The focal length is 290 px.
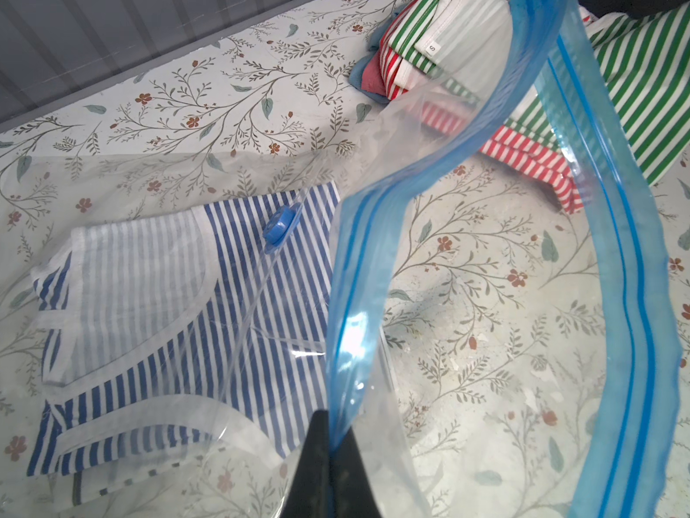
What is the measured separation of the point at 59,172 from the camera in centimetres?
31.1

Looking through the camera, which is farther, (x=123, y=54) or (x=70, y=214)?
(x=123, y=54)

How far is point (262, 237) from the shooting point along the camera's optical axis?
295mm

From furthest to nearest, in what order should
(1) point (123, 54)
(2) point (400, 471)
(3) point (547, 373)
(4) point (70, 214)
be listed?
(1) point (123, 54) → (4) point (70, 214) → (3) point (547, 373) → (2) point (400, 471)

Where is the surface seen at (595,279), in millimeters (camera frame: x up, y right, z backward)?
(-18, 248, -307)

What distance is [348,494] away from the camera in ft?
0.211

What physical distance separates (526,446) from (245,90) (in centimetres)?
45.6

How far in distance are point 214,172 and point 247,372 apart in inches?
8.15

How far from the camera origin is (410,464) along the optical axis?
236 millimetres

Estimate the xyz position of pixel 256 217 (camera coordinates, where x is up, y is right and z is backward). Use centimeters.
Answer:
(4.1, -9.4, -30.3)

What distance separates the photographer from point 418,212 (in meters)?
0.320

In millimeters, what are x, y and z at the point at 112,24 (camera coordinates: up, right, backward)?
(276, -292, -349)

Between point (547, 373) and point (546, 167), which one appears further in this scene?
point (546, 167)

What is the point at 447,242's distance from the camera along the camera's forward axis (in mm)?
310

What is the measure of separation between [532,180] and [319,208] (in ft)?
0.796

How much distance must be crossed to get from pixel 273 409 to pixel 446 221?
241 millimetres

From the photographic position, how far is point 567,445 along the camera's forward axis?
0.255 metres

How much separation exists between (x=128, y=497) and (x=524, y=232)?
16.54 inches

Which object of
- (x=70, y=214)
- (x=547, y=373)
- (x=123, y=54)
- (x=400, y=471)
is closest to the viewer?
(x=400, y=471)

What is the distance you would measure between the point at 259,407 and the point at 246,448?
3.0 centimetres

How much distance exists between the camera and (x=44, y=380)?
24.0 cm

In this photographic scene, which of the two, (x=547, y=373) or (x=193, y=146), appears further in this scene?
(x=193, y=146)

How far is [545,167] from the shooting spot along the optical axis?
31.6cm
